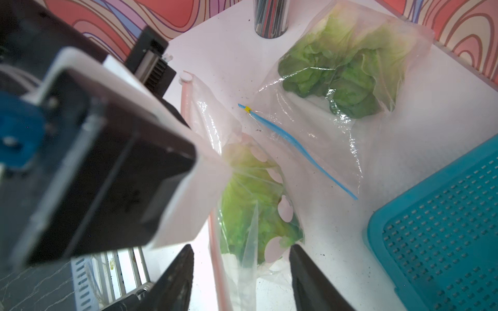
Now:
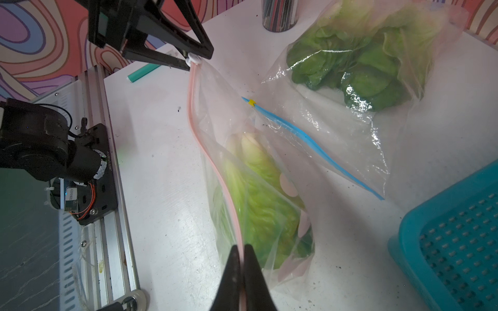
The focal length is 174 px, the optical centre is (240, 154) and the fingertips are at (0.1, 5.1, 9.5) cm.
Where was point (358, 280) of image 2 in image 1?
[338, 264]
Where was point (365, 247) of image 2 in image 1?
[344, 237]
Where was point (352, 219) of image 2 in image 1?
[334, 214]
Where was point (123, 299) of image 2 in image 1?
[136, 292]
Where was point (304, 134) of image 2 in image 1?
[294, 140]
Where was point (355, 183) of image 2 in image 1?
[336, 184]
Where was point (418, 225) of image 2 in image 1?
[382, 221]
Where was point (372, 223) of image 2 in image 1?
[350, 217]
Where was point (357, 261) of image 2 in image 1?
[338, 249]
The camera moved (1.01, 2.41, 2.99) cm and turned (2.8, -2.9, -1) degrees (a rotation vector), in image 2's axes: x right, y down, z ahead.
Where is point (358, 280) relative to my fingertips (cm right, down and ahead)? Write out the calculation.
Match in image 1: (338, 264)
Lens distortion: small
Without the rotation = (338, 264) rotated by (-2.8, 2.9, 1) degrees = (351, 282)
Shift in x = 351 - 358 = -7 px, too small to triangulate
Depth ≈ 22.6 cm
Right of the camera ≈ 15.3 cm
Down from the camera ≈ 15.2 cm
Offset = (right, down, depth) - fingertips = (15.3, 15.2, 22.6) - (0.1, 5.1, 9.5) = (15.2, 10.1, 13.1) cm
Would closing now pinch that exact spot? no
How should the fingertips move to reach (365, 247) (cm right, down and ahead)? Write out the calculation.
Match in image 1: (344, 237)
Lens distortion: small
Without the rotation = (344, 237) rotated by (-2.8, 2.9, 1) degrees = (358, 253)
Shift in x = 358 - 365 = -7 px, too small to triangulate
Depth ≈ 23.7 cm
Right of the camera ≈ 17.0 cm
Down from the camera ≈ 11.8 cm
Offset = (right, down, depth) - fingertips = (17.0, 11.8, 23.7) - (0.1, 5.1, 9.5) = (16.9, 6.7, 14.2) cm
Would closing now pinch that exact spot? no
